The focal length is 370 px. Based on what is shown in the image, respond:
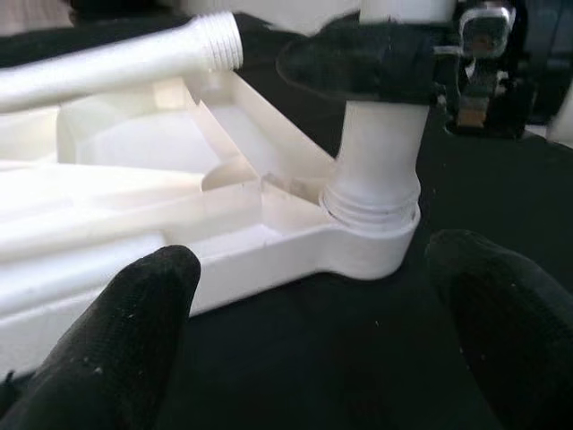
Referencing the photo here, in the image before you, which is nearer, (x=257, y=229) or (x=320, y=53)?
(x=320, y=53)

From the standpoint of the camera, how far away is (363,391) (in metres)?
0.167

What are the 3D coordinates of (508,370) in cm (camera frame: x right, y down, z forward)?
(4.0, 2.9, 6.7)

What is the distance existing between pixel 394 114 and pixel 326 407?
13.4cm

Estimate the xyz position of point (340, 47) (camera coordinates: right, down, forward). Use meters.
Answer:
(0.019, -0.064, 0.137)

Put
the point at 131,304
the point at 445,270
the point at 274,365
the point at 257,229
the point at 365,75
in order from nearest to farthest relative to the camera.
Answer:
the point at 131,304 < the point at 445,270 < the point at 365,75 < the point at 274,365 < the point at 257,229

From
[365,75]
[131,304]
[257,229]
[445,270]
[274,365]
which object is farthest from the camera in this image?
[257,229]

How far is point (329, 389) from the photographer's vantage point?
169mm

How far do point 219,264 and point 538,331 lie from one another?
0.457 feet

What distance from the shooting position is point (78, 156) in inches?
11.87

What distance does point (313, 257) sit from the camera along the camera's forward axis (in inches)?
8.01

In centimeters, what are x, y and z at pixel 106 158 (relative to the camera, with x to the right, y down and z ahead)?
(-15.5, -4.9, 30.6)

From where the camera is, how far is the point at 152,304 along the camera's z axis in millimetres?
72

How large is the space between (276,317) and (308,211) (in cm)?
6.1

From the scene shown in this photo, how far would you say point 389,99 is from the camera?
0.147m

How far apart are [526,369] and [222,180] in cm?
19.7

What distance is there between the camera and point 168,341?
0.074m

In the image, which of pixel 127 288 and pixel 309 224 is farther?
pixel 309 224

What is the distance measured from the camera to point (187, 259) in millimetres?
93

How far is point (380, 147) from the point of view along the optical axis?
17.4cm

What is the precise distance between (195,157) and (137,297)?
0.847 feet

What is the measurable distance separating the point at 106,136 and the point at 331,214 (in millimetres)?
245
